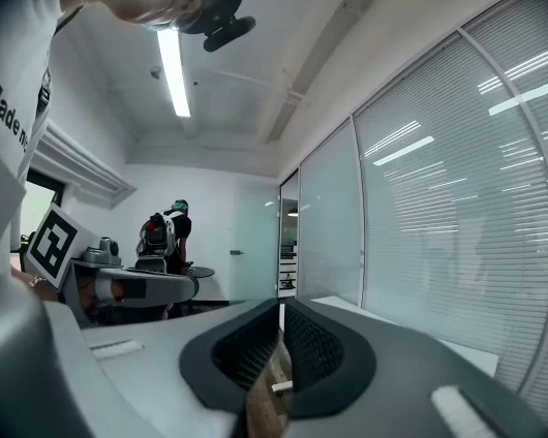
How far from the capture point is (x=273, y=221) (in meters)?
3.027

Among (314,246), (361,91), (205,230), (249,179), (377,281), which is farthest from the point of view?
(249,179)

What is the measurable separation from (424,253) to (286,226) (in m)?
2.478

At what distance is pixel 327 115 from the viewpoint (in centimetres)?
159.7

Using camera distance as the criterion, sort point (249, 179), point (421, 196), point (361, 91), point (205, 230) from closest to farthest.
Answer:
point (421, 196), point (361, 91), point (205, 230), point (249, 179)

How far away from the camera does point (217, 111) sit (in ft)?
8.325

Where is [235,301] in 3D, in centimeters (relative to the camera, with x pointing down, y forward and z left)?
(149.4, 263.4, 72.5)

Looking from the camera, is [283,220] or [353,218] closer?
[353,218]

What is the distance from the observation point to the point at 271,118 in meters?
2.566

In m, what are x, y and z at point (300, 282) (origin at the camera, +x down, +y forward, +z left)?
(0.835, 1.939, -0.339)

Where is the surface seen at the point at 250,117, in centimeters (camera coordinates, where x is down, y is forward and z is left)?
(-197.9, 276.0, 47.3)

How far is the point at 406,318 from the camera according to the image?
0.619 meters

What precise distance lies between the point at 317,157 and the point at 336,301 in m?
1.582

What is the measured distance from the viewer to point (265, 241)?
2.922 metres

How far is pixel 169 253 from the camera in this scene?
52.81 inches

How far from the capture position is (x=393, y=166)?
33.10 inches

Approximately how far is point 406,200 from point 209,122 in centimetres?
346.1

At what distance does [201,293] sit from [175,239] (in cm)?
159.8

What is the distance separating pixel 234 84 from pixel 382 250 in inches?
114.92

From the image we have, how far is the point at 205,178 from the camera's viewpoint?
286.1 centimetres

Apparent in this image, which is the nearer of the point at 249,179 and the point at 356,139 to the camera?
the point at 356,139

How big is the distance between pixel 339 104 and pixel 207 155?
2568mm

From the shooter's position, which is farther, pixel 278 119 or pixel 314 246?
pixel 278 119
